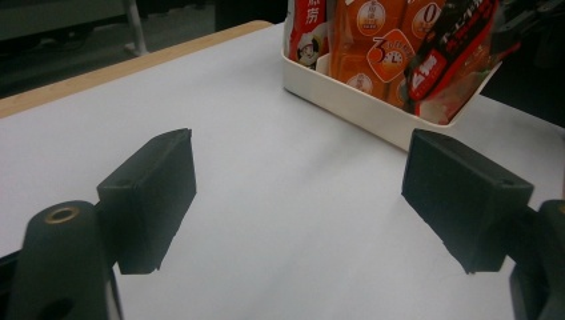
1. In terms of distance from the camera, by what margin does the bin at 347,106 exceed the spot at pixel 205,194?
8.0 centimeters
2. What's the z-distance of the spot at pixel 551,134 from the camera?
40.2 centimeters
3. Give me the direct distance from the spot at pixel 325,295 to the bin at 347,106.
21.6 centimeters
